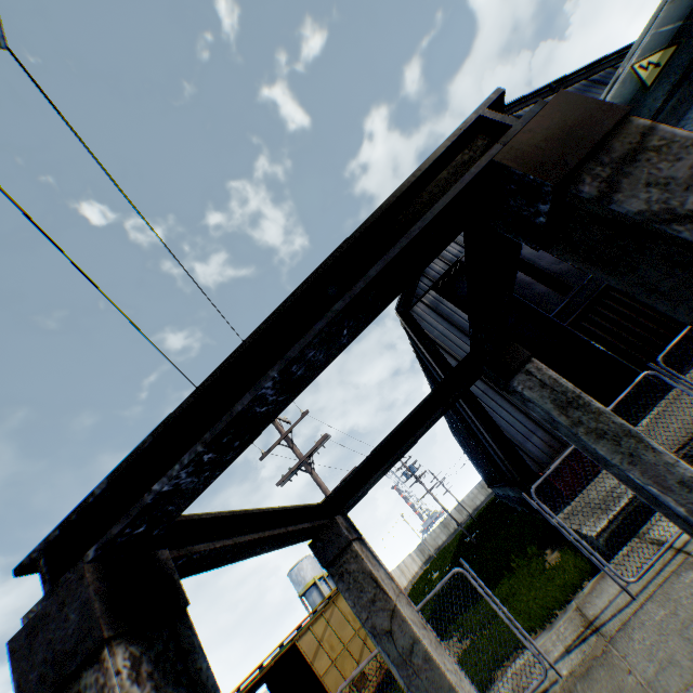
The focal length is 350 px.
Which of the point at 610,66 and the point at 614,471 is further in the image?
the point at 610,66

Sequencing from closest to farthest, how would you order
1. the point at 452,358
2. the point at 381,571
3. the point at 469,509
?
the point at 381,571, the point at 452,358, the point at 469,509

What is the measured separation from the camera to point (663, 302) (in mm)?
1057

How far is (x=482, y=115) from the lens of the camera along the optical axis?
1.20 metres

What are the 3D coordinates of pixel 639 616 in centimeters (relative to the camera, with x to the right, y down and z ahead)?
(466, 430, 552)

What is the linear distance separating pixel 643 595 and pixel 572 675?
5.87ft

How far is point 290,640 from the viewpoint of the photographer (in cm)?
1386

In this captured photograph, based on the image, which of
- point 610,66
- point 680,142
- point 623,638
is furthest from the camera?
point 610,66

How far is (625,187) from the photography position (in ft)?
3.14

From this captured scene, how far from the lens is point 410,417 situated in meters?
3.19

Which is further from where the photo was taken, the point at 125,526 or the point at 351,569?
the point at 351,569

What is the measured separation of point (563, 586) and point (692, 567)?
436 cm

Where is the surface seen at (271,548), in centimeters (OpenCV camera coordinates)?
(-50, 135, 231)

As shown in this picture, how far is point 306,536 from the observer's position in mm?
2756

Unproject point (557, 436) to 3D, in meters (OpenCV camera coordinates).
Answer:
(8.75, 3.76, 14.40)

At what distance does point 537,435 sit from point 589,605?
840 centimetres

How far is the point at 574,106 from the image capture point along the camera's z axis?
109cm

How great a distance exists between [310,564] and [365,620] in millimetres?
54703

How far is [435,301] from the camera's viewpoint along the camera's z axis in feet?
60.4

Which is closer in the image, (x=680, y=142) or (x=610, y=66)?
(x=680, y=142)

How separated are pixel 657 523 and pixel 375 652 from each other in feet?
21.3

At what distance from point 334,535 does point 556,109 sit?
3037 mm

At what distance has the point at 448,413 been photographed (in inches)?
1168
